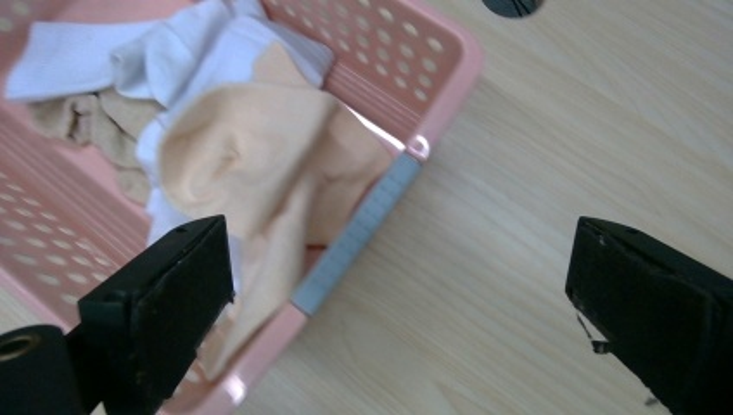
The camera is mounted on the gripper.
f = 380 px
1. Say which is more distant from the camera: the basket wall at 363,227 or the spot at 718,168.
The spot at 718,168.
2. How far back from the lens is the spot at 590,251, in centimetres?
~8.7 centimeters.
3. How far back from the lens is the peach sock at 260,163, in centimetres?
~20.1 centimeters.
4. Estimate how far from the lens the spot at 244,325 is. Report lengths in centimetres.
~16.1 centimeters.
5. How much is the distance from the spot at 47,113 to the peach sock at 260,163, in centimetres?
~16.4 centimeters.
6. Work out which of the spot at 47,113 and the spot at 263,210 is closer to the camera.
The spot at 263,210.
